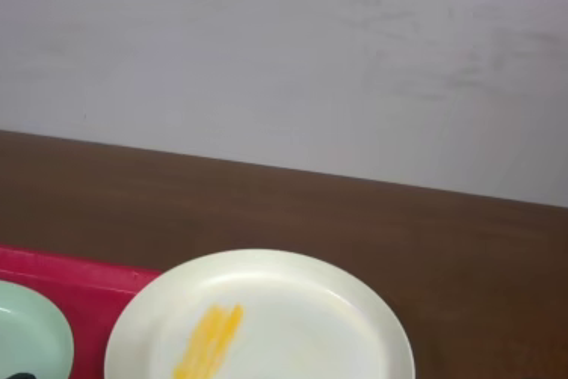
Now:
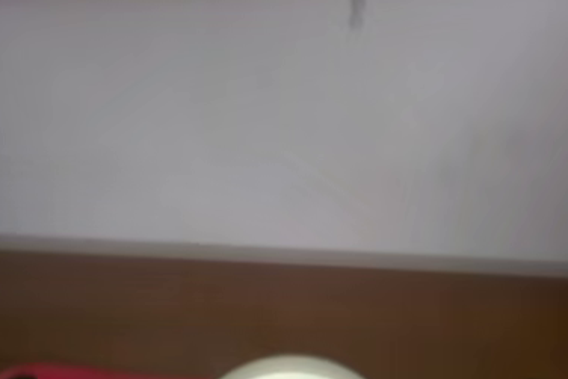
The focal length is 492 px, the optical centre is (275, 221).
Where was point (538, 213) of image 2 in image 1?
[561, 141]
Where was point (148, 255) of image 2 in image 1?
[110, 148]
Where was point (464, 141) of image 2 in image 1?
[492, 42]
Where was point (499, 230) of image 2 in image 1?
[514, 157]
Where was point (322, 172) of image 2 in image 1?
[323, 66]
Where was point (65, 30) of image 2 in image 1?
out of view
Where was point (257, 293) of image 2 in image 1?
[233, 194]
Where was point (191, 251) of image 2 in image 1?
[160, 150]
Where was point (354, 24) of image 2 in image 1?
out of view
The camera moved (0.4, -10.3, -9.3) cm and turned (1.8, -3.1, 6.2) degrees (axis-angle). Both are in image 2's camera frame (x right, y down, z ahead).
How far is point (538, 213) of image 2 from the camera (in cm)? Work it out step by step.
Same point in image 1: (561, 141)
Lens distortion: small
Corrected for the turn = (561, 141) rotated by (-1.8, 3.1, -6.2) degrees = (586, 122)
Disparity in y = 122 - 213 = -91 px
Pixels from centre = 122 - 221 = -99 px
Depth = (focal length * move down - pixels from centre * move ahead) / disparity = (492 * (-10.3) - (-99) * (-9.3)) / (-91) = (-5067.6 - 920.7) / (-91) = -5988.3 / (-91) = 65.8 cm
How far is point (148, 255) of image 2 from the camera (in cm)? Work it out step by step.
Same point in image 1: (110, 148)
Lens distortion: small
Corrected for the turn = (110, 148) rotated by (-1.8, 3.1, -6.2) degrees = (134, 181)
Disparity in y = 181 - 255 = -74 px
Pixels from centre = 181 - 221 = -40 px
Depth = (focal length * move down - pixels from centre * move ahead) / disparity = (492 * (-10.3) - (-40) * (-9.3)) / (-74) = (-5067.6 - 372) / (-74) = -5439.6 / (-74) = 73.5 cm
